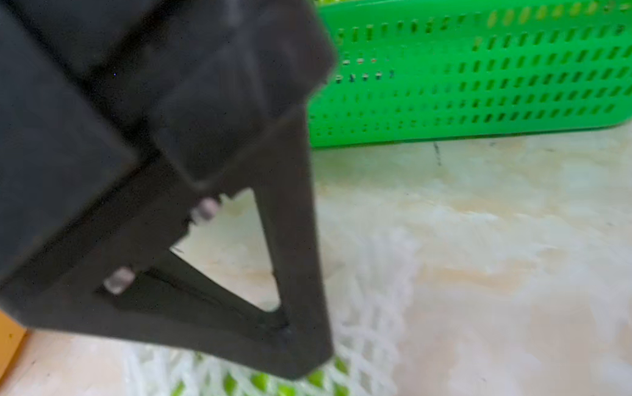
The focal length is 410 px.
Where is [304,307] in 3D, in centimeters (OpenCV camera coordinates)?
(-0.3, 2.6, 10.3)

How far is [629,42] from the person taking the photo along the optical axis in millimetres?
261

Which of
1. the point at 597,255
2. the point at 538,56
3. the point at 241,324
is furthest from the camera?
the point at 538,56

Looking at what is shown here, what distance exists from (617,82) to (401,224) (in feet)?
0.451

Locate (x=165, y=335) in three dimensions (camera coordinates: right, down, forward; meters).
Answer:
(-0.034, 0.029, 0.085)

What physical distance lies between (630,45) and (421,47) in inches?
4.06

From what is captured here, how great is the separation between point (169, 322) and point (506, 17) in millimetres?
224

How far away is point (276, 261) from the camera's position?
0.090 meters

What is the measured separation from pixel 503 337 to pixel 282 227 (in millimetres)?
158

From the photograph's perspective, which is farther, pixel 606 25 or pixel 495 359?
pixel 606 25

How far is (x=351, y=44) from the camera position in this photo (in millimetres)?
241

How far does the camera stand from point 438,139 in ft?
1.025

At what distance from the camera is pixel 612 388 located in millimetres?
188

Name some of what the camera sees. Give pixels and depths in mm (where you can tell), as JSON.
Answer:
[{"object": "foam net", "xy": [368, 338]}, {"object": "green slotted basket", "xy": [521, 53], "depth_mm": 259}]

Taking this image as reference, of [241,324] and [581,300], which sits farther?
[581,300]

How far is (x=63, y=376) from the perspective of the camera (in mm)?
176

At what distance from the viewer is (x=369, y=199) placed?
27.2cm

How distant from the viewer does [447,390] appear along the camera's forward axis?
18.3 centimetres
